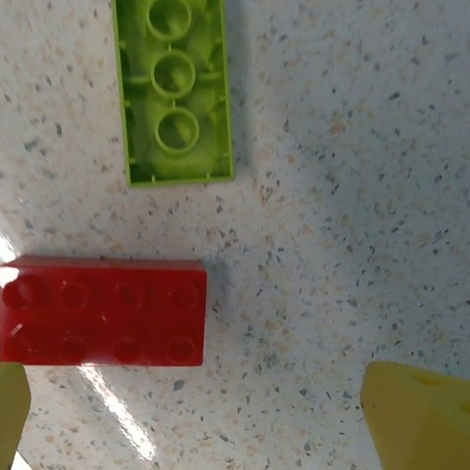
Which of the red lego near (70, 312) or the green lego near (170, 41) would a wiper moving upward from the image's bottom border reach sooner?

The red lego

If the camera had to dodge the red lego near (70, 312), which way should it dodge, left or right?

Right

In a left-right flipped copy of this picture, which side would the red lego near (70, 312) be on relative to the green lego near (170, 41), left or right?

Right

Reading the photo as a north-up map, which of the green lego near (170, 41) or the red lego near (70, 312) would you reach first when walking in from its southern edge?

The red lego

